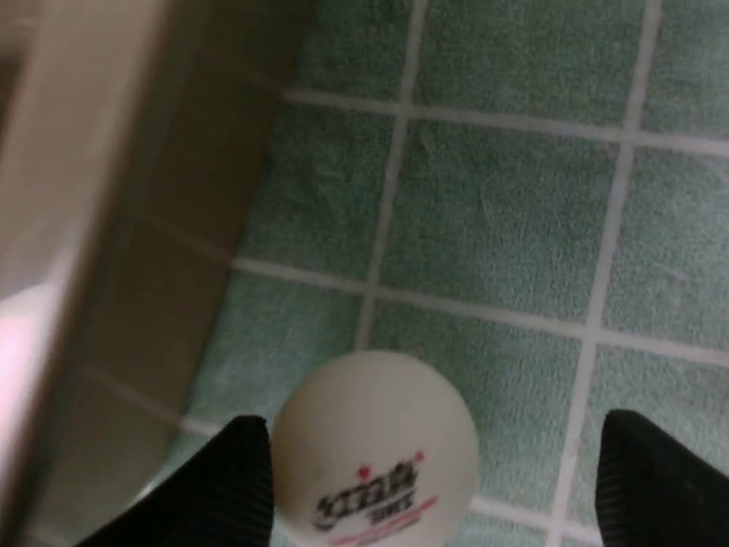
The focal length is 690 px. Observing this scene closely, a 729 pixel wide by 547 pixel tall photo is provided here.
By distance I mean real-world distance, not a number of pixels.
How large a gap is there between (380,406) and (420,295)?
3.9cm

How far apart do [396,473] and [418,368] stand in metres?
0.02

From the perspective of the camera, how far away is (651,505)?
0.300ft

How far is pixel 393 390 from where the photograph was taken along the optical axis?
117mm

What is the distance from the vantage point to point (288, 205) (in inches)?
6.22

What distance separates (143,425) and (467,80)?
0.10 m

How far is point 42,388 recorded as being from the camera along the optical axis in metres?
0.09

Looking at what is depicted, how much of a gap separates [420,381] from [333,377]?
15mm

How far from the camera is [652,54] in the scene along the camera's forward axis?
0.13m

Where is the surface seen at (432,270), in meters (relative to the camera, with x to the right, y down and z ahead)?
(0.015, -0.001, 0.147)

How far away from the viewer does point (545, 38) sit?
5.50 inches

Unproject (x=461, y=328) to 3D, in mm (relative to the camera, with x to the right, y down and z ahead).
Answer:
(21, 12, 146)

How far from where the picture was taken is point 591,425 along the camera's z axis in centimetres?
13.7

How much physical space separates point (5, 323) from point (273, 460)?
0.160 feet

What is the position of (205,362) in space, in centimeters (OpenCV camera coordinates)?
(-3.7, 2.1, 16.5)

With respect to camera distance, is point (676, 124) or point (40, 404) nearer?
point (40, 404)

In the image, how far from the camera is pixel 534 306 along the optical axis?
0.14m

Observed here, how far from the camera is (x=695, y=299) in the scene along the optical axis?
0.429 ft

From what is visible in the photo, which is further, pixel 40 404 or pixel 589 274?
pixel 589 274

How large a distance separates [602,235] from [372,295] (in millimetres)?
50

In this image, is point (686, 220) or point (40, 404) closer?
point (40, 404)
